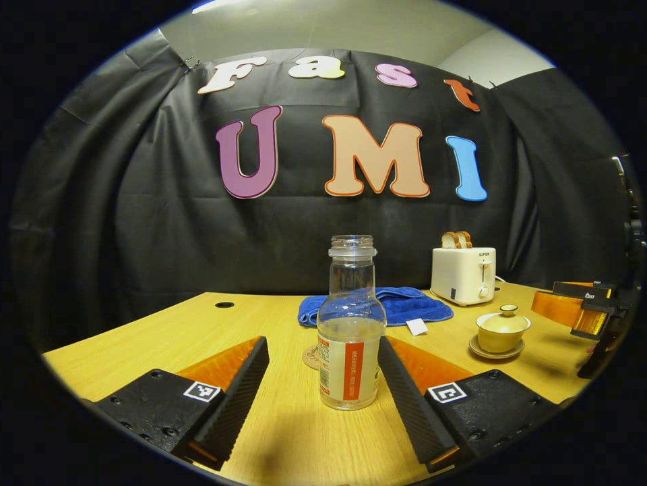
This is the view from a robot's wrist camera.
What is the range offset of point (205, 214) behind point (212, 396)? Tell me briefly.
It's 55.2 cm farther away.
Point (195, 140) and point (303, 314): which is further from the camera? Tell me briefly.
Point (195, 140), it's more distant.
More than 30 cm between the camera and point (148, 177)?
yes
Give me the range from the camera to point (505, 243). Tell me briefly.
62.1 cm, roughly.
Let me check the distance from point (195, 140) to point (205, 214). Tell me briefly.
Somewhere around 32.5 cm.
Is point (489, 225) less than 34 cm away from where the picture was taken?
no
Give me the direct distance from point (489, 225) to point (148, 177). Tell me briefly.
Around 125.5 cm.
